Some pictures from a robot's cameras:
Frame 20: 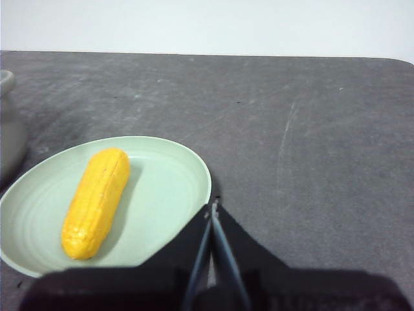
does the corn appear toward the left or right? Left.
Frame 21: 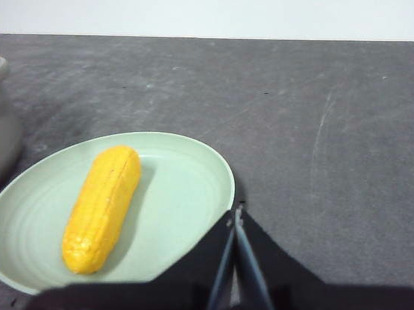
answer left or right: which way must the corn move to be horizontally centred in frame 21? Right.
